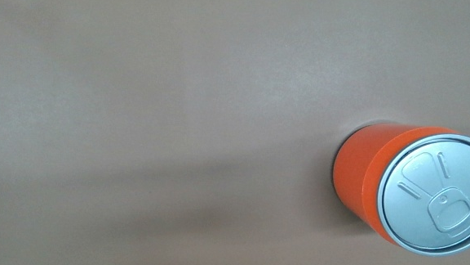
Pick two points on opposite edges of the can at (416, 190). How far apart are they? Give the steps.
True span: about 16.7 cm
Edges: (412, 250), (421, 126)
Apparent span = sqrt((421 - 412)^2 + (250 - 126)^2) = 124 px
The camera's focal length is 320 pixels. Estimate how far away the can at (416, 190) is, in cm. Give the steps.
Depth = focal length * true span / apparent span = 320 * 16.7 / 124 = 43.1 cm
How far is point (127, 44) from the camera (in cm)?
57.7
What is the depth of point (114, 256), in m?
0.661
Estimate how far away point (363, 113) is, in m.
0.585
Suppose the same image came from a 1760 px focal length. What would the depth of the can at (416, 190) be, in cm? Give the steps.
Depth = focal length * true span / apparent span = 1760 * 16.7 / 124 = 237.0 cm
